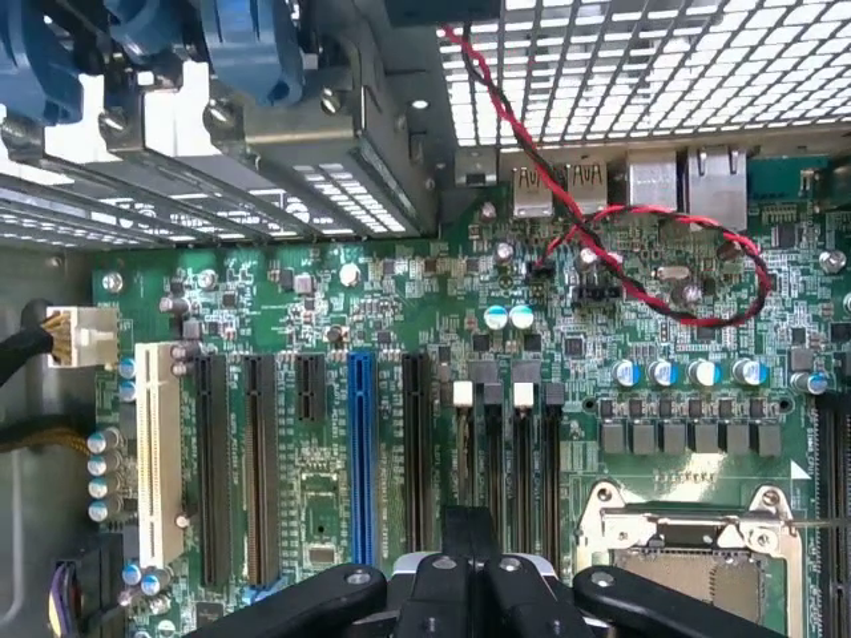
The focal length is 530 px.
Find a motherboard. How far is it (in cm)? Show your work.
Position in the image: (306, 398)
Endpoints: (97, 397), (834, 397)
Size in the image = 834 - 97 = 737 px
Real size ~ 27.7 cm
Depth = focal length * real size / size in the image = 530 * 27.7 / 737 = 19.9 cm
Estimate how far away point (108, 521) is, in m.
0.215
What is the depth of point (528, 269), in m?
0.184
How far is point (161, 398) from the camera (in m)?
0.198
